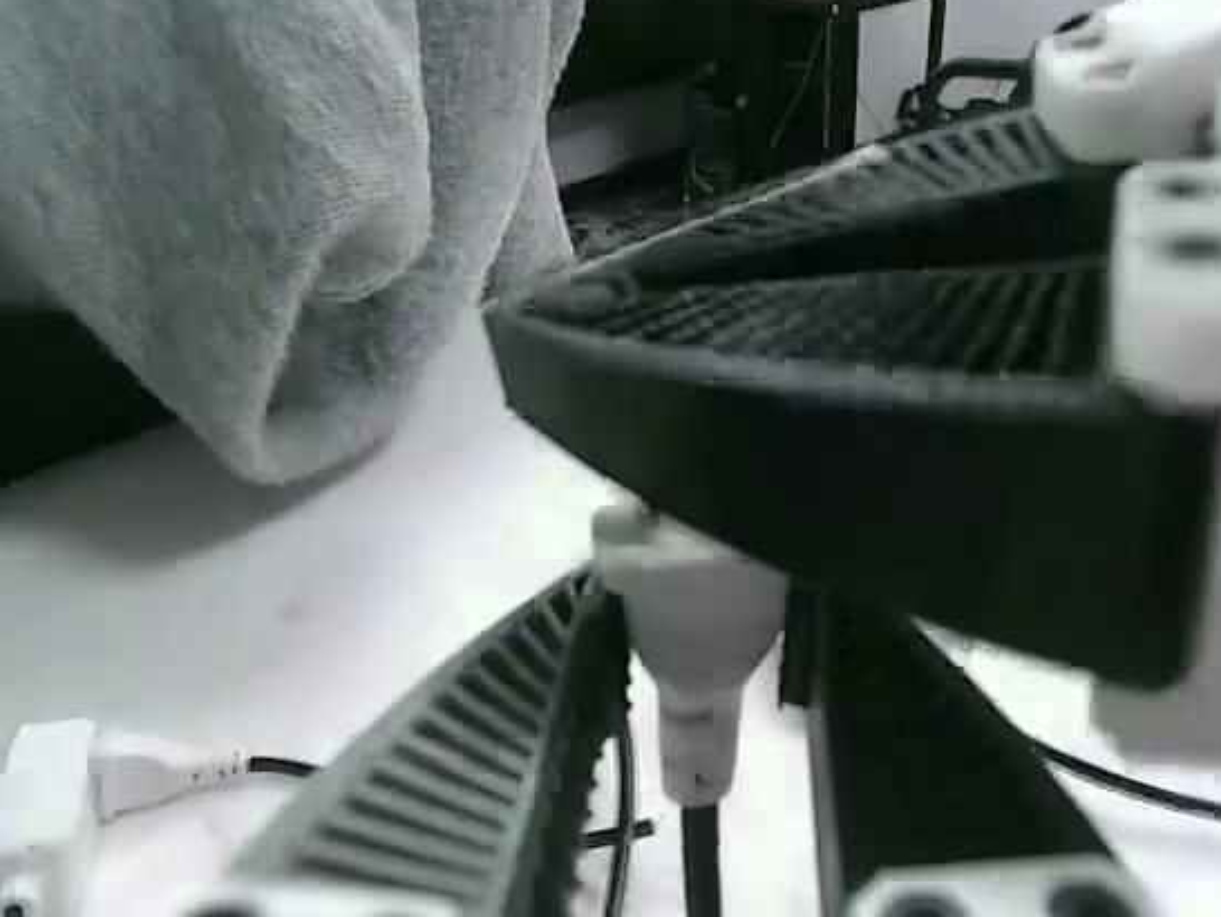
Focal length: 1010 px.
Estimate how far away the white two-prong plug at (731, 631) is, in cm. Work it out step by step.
Actual span ≈ 1.8 cm
Endpoints: (643, 660), (783, 615)
Span in pixels = sqrt((783 - 643)^2 + (660 - 615)^2) = 147 px
Distance from the camera = focal length * actual span / span in pixels = 1010 * 1.8 / 147 = 12.4 cm
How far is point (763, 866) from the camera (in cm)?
25.8
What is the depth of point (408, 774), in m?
0.089
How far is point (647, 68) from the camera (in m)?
2.273
